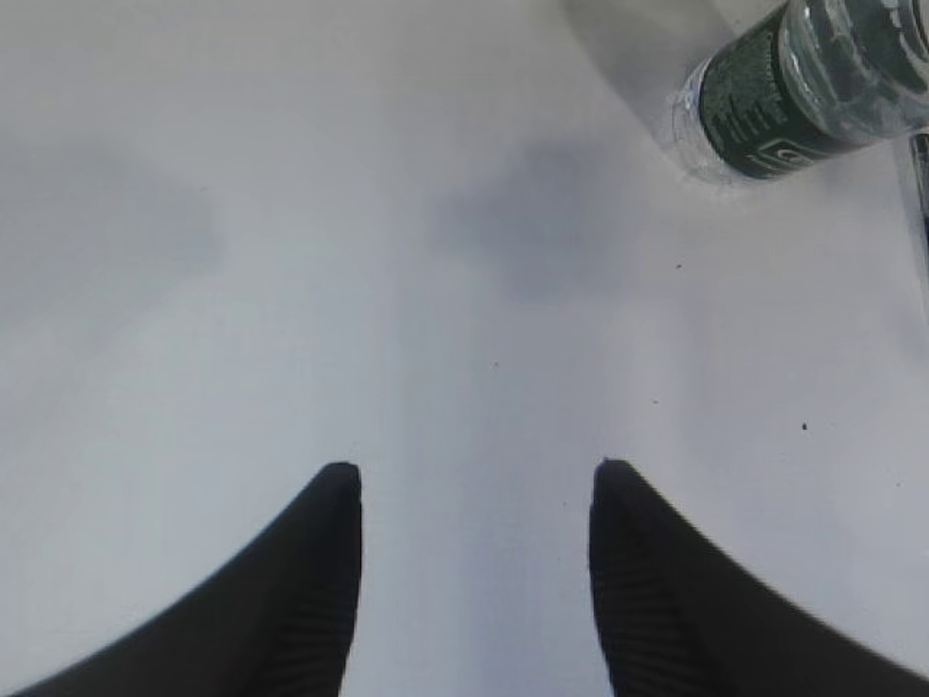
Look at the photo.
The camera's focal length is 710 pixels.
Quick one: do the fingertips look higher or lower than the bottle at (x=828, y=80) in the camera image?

Lower

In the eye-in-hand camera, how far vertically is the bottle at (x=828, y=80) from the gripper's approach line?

63 mm up

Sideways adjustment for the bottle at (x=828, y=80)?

111 mm to the right

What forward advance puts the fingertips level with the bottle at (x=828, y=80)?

About 139 mm

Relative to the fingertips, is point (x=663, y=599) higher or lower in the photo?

Lower

